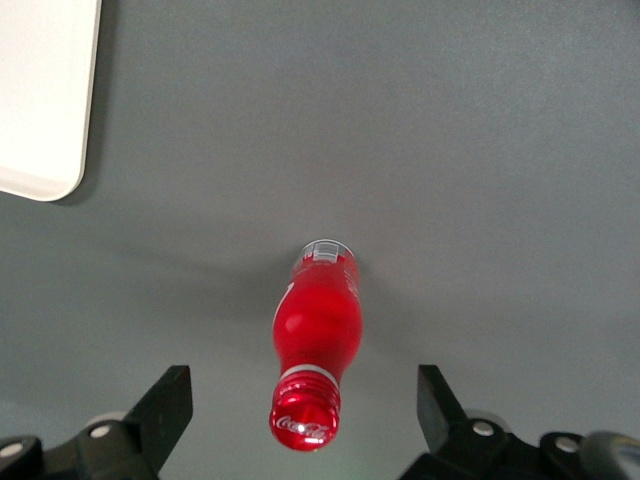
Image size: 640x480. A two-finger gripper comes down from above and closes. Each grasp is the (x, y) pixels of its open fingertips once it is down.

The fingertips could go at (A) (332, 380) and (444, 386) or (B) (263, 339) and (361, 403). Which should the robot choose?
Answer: B

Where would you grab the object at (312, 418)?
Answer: [[253, 363], [366, 371]]

